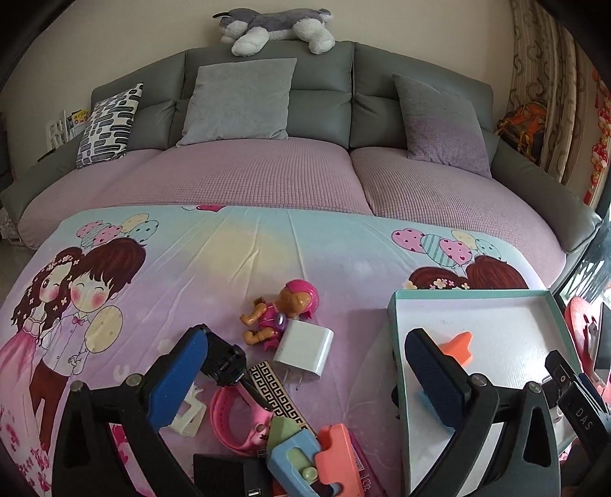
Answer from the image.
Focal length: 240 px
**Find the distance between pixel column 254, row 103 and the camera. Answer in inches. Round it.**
26 inches.

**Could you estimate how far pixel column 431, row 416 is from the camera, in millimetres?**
152 millimetres.

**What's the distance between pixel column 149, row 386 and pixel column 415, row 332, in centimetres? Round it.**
11 centimetres.

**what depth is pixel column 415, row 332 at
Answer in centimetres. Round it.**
10 centimetres.

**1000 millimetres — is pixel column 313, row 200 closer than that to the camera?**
Yes.

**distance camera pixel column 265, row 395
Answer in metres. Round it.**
0.16 metres.

